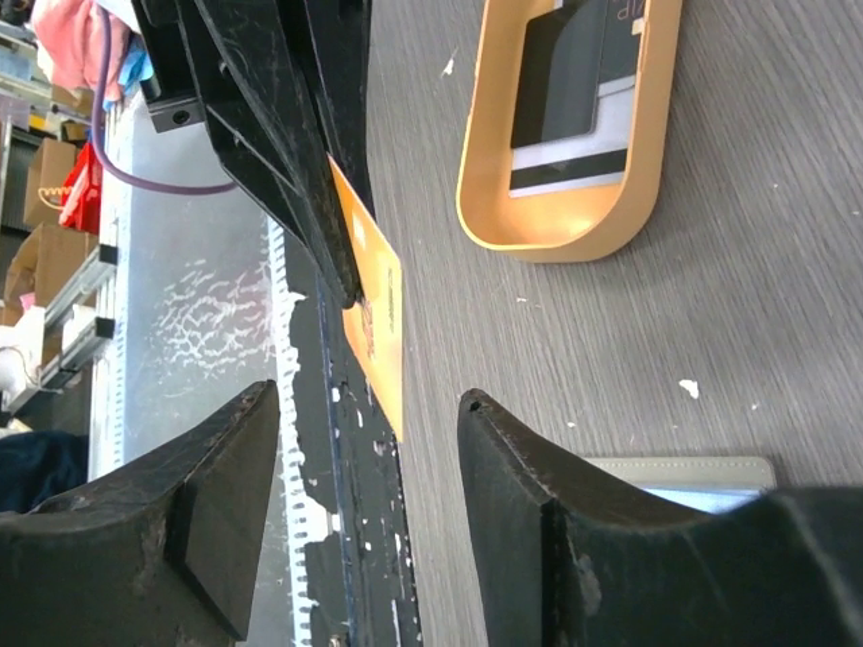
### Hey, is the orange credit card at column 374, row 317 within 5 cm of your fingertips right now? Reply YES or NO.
YES

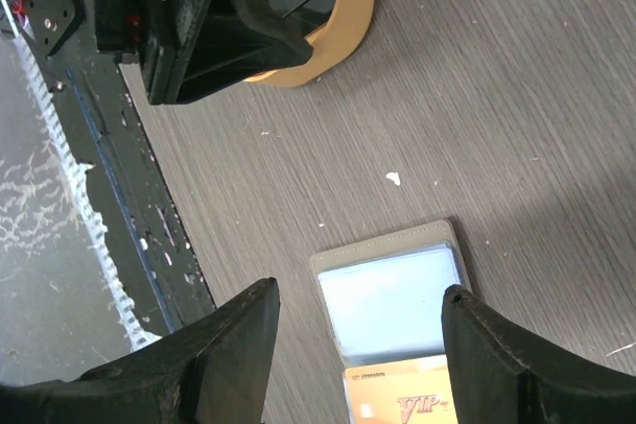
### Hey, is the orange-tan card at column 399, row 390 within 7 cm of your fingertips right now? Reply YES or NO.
NO

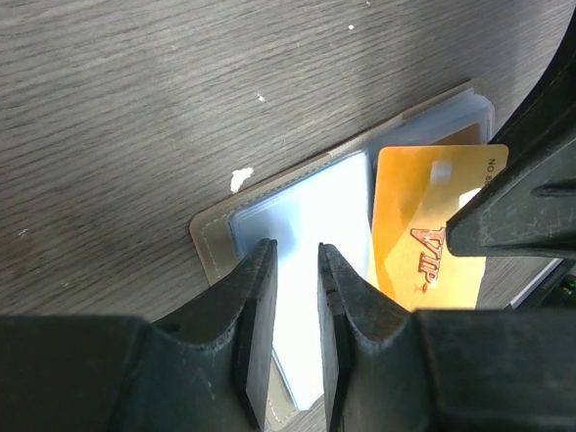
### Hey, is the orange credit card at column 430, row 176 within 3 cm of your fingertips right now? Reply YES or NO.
NO

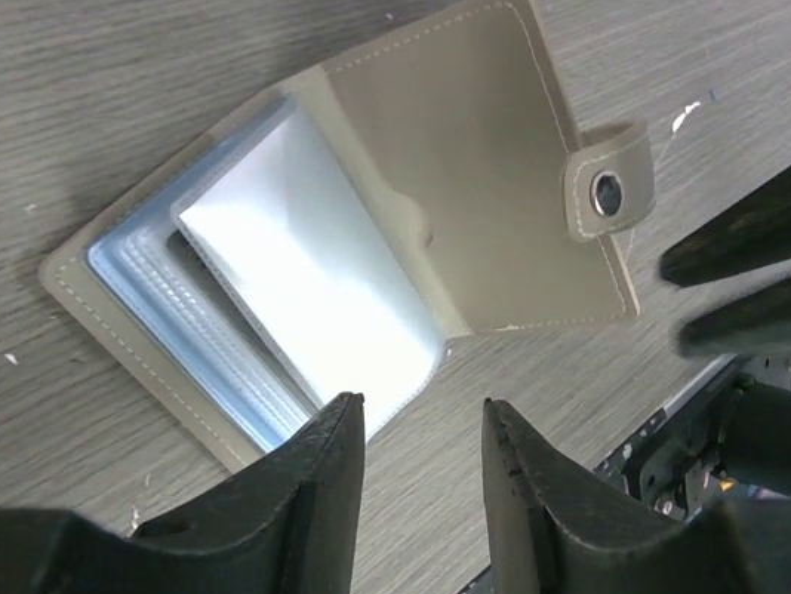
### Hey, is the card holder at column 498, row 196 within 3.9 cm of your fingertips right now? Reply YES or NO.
NO

